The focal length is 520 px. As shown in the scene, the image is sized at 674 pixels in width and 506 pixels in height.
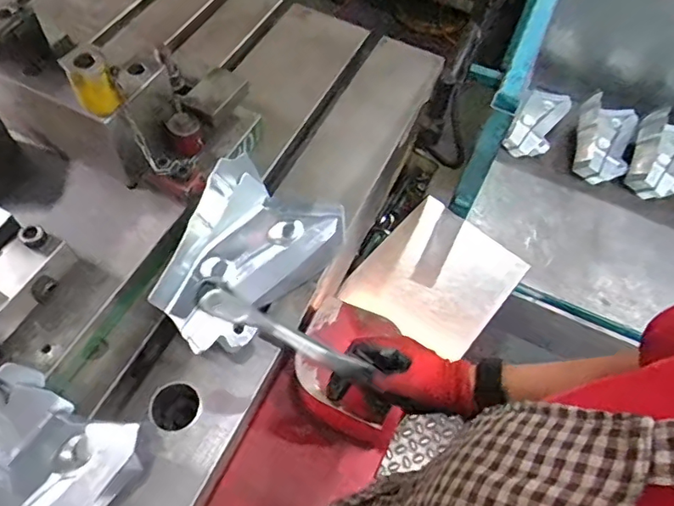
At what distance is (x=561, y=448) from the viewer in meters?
0.24

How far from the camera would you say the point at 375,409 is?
527 millimetres

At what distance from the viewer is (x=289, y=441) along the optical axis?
603mm

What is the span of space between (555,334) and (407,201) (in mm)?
446

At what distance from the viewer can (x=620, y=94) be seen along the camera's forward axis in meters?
1.40

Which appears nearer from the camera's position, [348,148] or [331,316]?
[331,316]

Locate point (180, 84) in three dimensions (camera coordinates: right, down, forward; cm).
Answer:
(-21.1, -22.7, 70.6)

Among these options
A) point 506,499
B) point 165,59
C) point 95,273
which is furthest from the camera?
point 165,59

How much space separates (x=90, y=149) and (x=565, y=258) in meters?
0.97

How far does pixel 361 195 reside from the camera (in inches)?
33.72

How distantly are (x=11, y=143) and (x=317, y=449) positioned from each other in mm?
532

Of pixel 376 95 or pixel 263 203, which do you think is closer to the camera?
pixel 263 203

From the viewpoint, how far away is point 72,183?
2.080 ft

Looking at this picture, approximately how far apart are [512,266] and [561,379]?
0.48m

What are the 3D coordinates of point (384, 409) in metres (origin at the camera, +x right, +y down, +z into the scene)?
(0.048, 0.156, 0.521)

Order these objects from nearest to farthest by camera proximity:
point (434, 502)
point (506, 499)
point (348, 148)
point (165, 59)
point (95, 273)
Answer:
point (506, 499) < point (434, 502) < point (95, 273) < point (165, 59) < point (348, 148)

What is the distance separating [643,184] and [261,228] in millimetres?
1060

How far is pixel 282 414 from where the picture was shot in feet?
2.04

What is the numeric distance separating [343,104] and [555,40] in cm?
84.3

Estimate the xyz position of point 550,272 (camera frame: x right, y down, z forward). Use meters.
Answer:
(0.457, 0.041, 1.121)

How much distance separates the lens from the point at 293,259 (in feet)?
1.89

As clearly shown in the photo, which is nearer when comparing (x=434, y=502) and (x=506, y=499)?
(x=506, y=499)

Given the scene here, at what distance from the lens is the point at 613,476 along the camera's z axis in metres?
0.22
